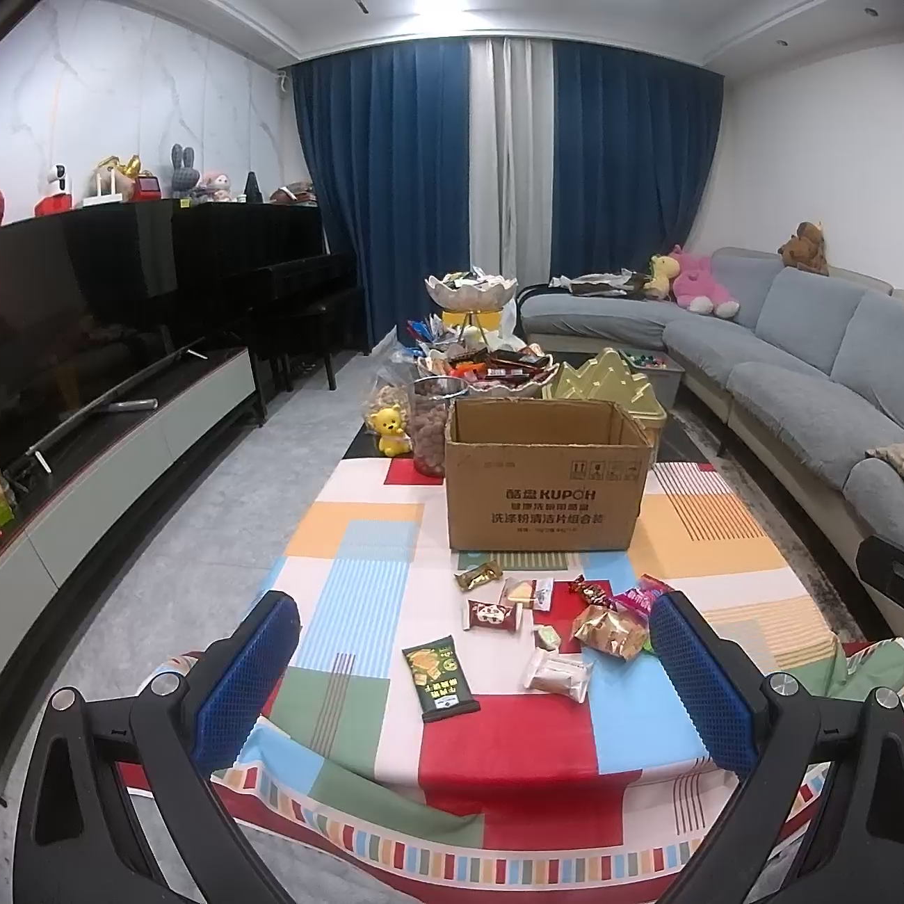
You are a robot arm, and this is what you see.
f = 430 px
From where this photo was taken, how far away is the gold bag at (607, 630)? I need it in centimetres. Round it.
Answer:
Somewhere near 38 centimetres.
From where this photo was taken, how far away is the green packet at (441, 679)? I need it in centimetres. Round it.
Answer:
Somewhere near 37 centimetres.
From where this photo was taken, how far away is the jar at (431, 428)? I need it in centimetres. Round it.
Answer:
Somewhere near 65 centimetres.
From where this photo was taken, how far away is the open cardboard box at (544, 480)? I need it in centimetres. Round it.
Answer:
Somewhere near 47 centimetres.
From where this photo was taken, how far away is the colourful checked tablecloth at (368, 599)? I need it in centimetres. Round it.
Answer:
Somewhere near 47 centimetres.
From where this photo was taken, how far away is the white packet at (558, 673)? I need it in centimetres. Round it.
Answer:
Somewhere near 35 centimetres.
